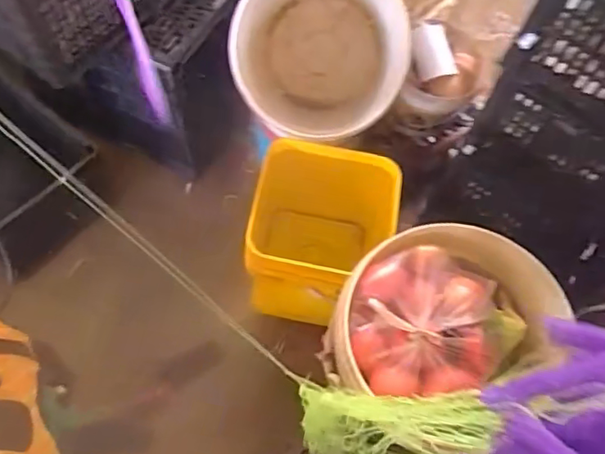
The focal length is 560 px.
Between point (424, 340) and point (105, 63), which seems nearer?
point (424, 340)

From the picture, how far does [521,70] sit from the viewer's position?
0.822 m

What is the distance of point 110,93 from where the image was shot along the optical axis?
4.203 feet

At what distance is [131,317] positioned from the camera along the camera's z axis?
1.327 meters

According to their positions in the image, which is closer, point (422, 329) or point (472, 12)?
point (422, 329)

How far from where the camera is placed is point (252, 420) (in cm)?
118.5

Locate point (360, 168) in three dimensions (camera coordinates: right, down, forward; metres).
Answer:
(0.117, -0.118, 1.130)

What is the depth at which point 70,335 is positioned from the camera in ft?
4.208

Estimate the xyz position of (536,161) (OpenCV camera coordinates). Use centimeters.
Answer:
(41.6, -11.7, 99.0)

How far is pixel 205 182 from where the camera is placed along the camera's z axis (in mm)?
1441

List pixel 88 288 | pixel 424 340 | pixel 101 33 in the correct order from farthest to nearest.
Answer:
pixel 88 288 > pixel 101 33 > pixel 424 340

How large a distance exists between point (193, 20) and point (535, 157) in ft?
2.524

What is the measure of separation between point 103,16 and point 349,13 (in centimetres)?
51.5

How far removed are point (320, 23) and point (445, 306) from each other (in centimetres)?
78.3

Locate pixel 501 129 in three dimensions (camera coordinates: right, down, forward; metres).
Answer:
(0.348, -0.169, 0.975)

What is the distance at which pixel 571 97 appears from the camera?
807 mm

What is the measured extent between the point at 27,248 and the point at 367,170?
85.0 cm

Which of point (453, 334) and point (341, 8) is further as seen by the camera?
point (341, 8)

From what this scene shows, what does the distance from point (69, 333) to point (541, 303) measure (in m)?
1.009

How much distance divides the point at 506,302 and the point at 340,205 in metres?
0.477

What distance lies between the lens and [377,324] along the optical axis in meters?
0.723

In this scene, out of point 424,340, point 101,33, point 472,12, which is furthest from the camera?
point 472,12

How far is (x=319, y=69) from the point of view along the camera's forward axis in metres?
1.265
